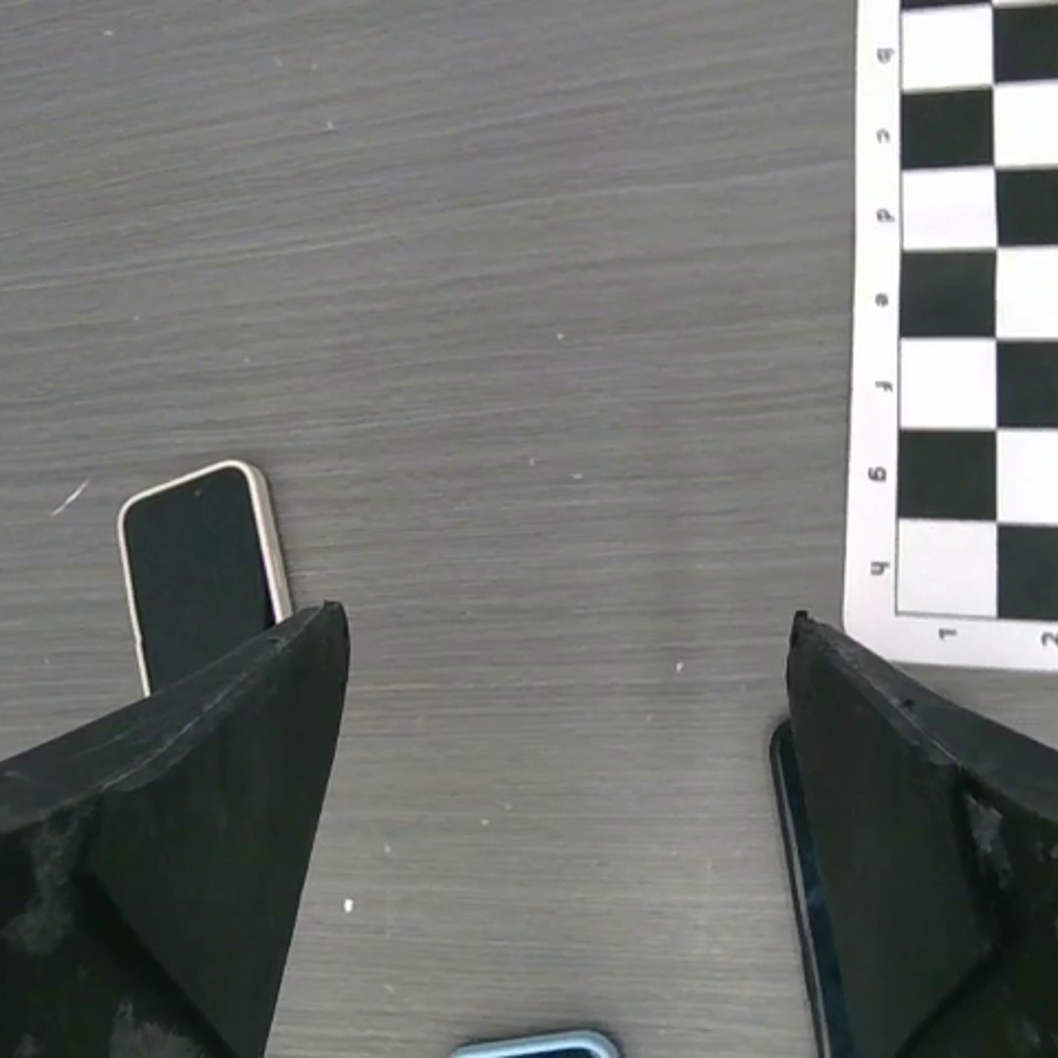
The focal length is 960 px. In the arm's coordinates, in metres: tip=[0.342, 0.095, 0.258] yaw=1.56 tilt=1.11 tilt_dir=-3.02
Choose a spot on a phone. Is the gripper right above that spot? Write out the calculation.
Phone: at (201, 556)
Where the gripper would land: (724, 699)
Offset right in the picture: about -0.234 m
Offset up in the picture: about 0.063 m
Picture right, in the arm's axes = (cos(yaw), sin(yaw)) = (cos(1.56), sin(1.56)) = (0.011, 1.000)
Picture up, in the arm's axes = (-sin(yaw), cos(yaw)) = (-1.000, 0.011)
Move = offset right * picture right + offset up * picture up = -0.234 * (0.011, 1.000) + 0.063 * (-1.000, 0.011) = (-0.066, -0.233) m
Target = tip + move = (0.342, 0.095) + (-0.066, -0.233) = (0.276, -0.138) m
Length of the move = sqrt((-0.066)^2 + (-0.233)^2) = 0.242 m
Lined up (within 0.02 m)? 0.242 >= 0.02, so no
